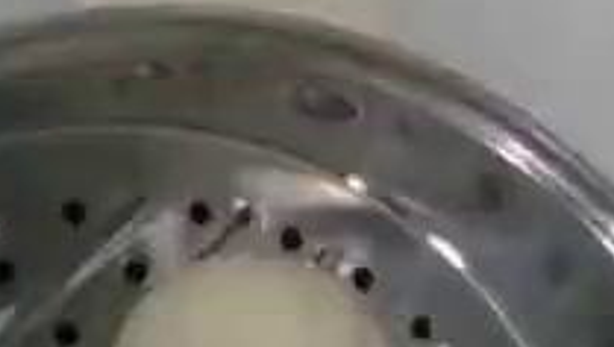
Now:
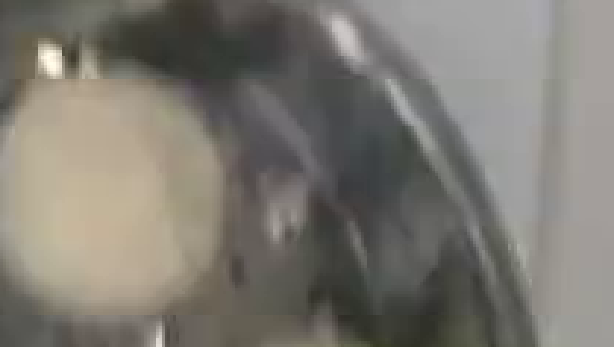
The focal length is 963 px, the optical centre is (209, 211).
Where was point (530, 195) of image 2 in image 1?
out of view
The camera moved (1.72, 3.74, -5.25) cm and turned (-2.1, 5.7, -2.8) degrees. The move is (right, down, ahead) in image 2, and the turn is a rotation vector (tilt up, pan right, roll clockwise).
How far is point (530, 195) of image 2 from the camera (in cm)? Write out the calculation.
In image 1: out of view, so can't triangulate
Depth ≈ 56.0 cm
